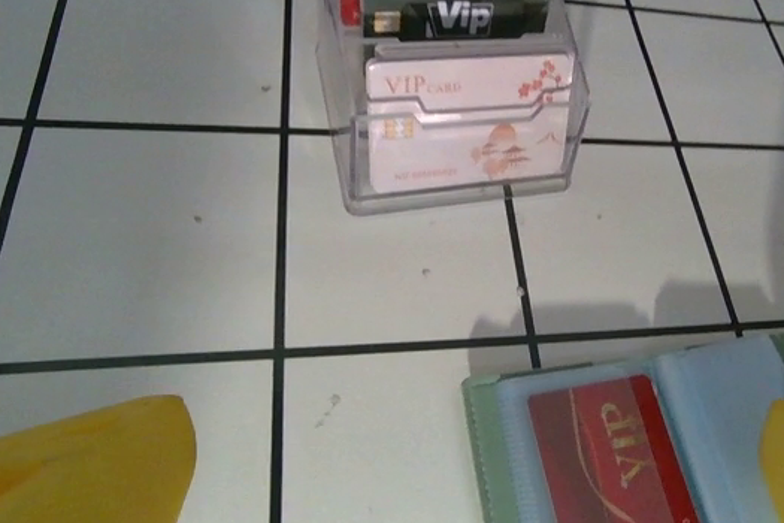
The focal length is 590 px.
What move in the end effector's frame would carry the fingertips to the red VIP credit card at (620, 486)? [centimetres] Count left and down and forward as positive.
[-5, 11, 8]
